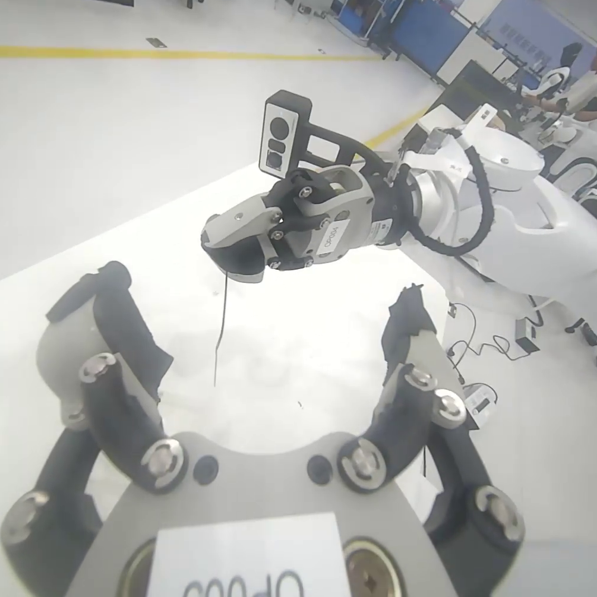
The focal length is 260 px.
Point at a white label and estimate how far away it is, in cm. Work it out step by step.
Position in the image: (287, 556)
Opposite edges: (155, 555), (342, 555)
Size in the image = 342 - 155 = 187 px
True size ≈ 3.2 cm
Depth = focal length * true size / size in the image = 260 * 3.2 / 187 = 4.4 cm
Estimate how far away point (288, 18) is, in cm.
377.6
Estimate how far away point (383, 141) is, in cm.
292.4
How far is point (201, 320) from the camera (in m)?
0.393
